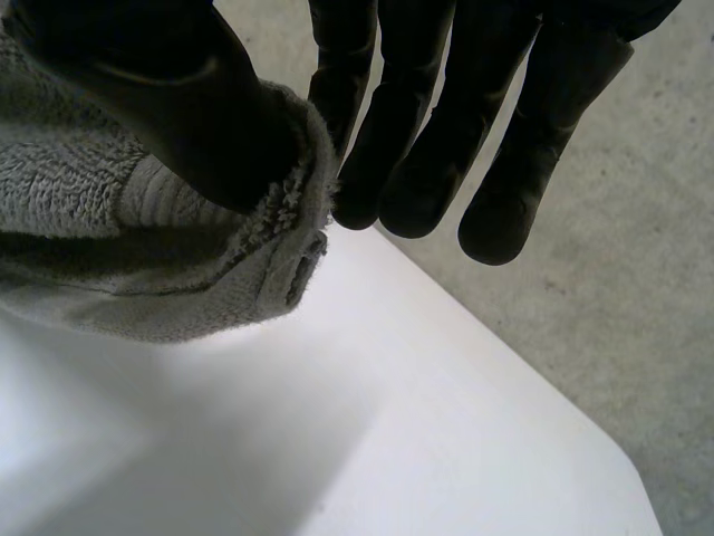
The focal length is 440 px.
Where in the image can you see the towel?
(135, 239)

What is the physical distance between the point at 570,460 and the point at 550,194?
0.335m

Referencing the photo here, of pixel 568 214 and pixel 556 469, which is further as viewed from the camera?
pixel 568 214

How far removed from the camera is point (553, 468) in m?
0.423

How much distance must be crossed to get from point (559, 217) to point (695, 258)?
167mm

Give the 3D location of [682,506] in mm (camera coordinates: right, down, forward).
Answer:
(447, 329, 592)

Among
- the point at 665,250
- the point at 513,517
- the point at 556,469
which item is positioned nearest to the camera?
the point at 513,517

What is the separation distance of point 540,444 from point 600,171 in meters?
0.357

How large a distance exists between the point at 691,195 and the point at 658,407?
0.281 metres

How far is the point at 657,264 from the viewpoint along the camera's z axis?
563 millimetres

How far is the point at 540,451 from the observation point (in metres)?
0.435

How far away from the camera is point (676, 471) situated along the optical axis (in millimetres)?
589

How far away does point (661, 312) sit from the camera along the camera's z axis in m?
0.569

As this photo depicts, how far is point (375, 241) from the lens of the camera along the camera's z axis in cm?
65.1

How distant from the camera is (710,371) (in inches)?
21.98

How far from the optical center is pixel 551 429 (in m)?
0.499

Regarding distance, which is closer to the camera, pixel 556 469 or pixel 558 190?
pixel 556 469

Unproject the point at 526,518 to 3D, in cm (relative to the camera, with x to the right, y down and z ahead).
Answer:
(13.2, 19.3, 33.1)
